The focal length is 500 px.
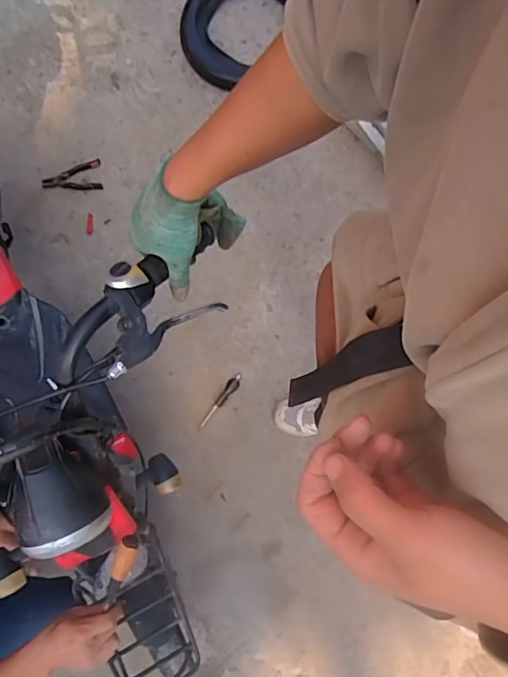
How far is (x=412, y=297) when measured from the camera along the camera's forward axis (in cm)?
25.5

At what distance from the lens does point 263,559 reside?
4.372ft

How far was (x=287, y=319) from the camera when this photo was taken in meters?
1.448

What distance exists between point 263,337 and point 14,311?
66.7 centimetres

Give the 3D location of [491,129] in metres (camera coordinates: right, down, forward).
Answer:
(0.092, -0.080, 0.203)

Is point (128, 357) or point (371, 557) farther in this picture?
point (128, 357)

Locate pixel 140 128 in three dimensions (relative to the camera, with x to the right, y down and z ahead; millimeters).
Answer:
(-360, -655, 1599)

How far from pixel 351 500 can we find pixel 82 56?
1.881 meters

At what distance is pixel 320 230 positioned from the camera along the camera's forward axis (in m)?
1.561

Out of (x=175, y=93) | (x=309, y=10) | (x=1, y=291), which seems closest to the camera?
(x=309, y=10)

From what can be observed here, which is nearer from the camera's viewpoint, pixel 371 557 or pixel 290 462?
pixel 371 557

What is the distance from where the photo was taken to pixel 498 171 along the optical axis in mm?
204

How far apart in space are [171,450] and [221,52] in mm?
1256

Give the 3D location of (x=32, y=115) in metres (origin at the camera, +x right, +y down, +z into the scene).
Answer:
(-0.710, -0.706, 1.616)

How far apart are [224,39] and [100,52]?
40.4 centimetres

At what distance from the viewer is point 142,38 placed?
66.24 inches

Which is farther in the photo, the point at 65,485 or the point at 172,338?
the point at 172,338

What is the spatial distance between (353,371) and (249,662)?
1191 millimetres

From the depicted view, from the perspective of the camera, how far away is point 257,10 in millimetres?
1684

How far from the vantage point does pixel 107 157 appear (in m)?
1.575

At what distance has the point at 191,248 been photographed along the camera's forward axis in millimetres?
540

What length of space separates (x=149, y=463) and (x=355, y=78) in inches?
26.19

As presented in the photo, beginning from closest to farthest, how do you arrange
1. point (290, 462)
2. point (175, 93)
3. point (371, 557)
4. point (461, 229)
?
point (461, 229) → point (371, 557) → point (290, 462) → point (175, 93)
